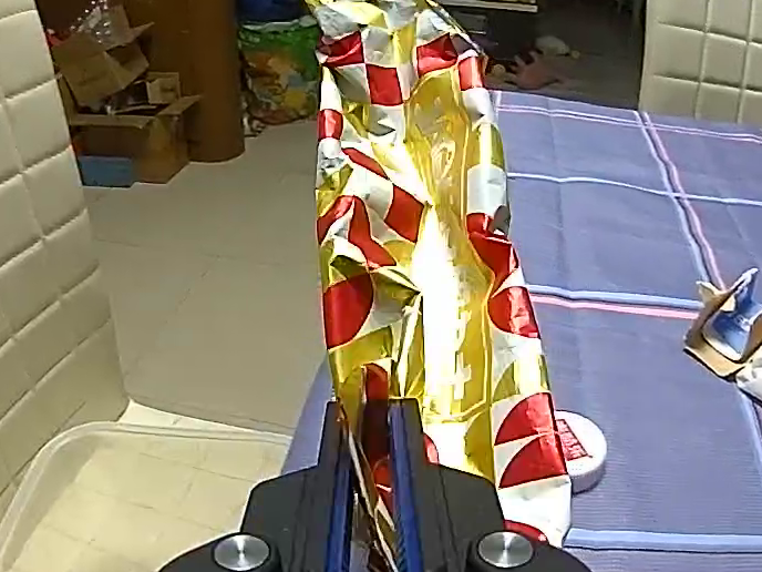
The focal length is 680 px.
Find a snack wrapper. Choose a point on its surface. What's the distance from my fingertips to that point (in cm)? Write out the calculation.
Where the fingertips would meet: at (368, 424), depth ≈ 13.1 cm
Snack wrapper: at (428, 317), depth ≈ 14.8 cm
Ahead = object depth - fingertip depth = 14.8 - 13.1 = 1.7 cm
Right of the fingertips ≈ 1.3 cm
Down from the fingertips ≈ -1.9 cm
Straight-line distance = sqrt(ahead^2 + right^2 + down^2) = sqrt(1.7^2 + 1.3^2 + (-1.9)^2) = 2.9 cm
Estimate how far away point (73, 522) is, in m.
0.47
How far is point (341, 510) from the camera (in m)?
0.09
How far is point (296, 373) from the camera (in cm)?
150.3
